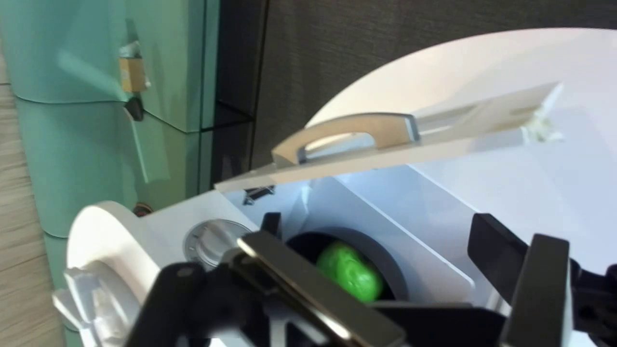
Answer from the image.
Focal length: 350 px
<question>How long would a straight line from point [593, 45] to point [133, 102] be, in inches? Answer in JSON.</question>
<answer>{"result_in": 73}</answer>
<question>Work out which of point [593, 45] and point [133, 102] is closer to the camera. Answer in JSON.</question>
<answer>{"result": "point [593, 45]"}</answer>
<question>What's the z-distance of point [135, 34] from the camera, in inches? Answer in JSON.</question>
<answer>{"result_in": 67}</answer>
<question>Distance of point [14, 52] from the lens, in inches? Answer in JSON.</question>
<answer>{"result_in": 57}</answer>
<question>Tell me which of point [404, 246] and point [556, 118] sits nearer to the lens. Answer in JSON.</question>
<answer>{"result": "point [404, 246]"}</answer>
